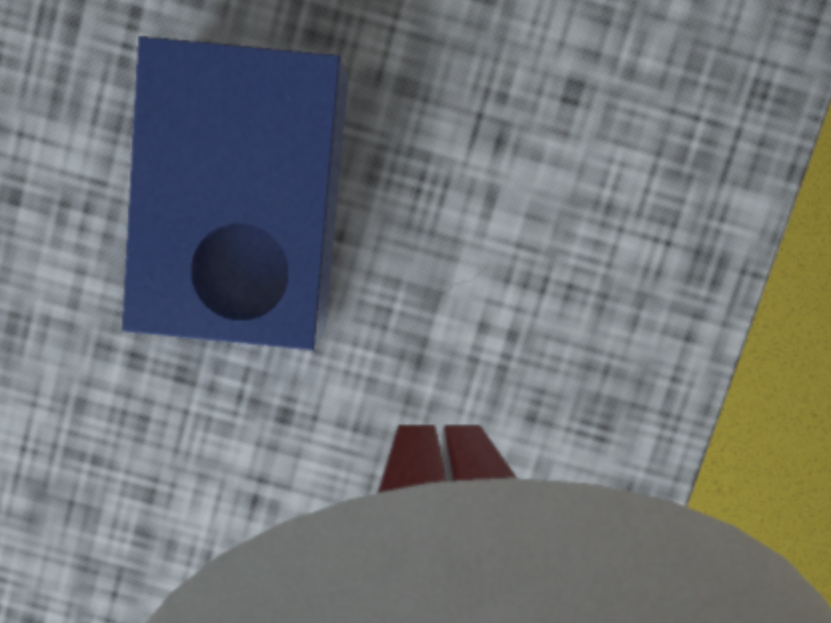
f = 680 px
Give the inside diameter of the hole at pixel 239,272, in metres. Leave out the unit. 0.025
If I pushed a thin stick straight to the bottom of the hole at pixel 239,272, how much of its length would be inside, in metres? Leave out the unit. 0.009
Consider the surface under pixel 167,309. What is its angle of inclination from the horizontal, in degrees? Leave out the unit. 0
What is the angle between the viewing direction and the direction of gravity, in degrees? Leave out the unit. 10
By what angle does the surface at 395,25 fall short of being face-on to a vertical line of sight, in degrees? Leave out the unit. 0
